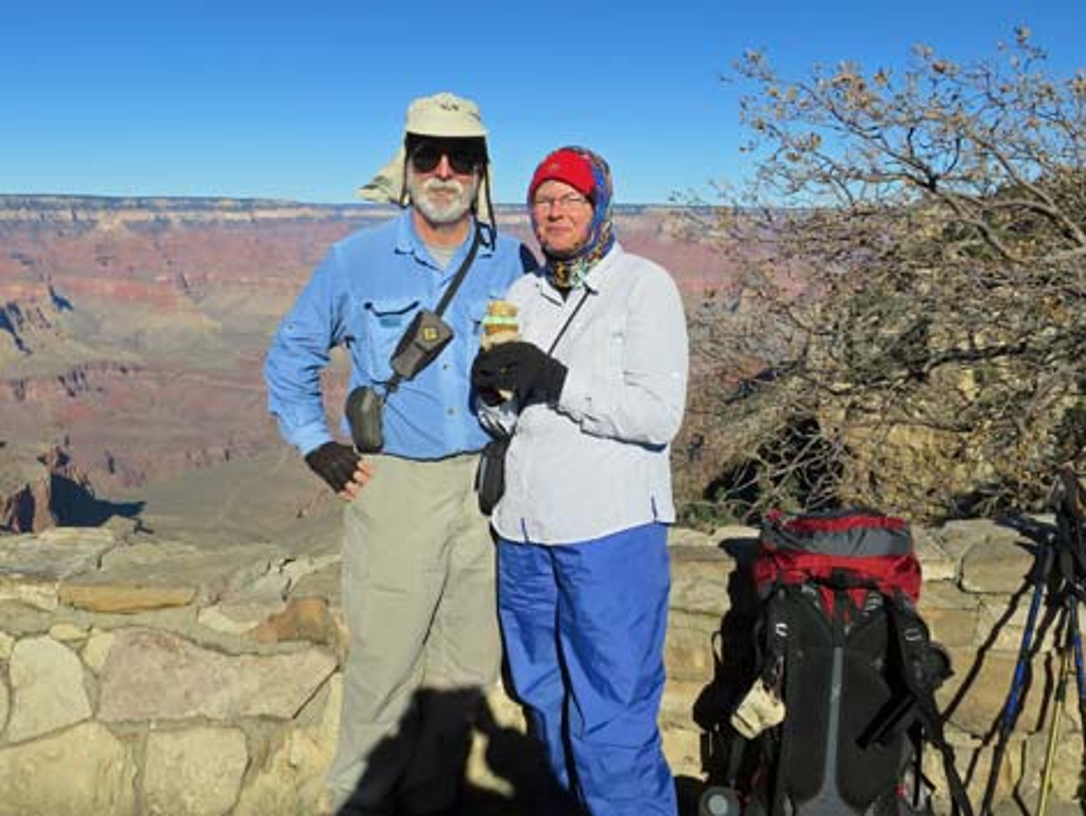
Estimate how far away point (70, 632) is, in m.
2.885
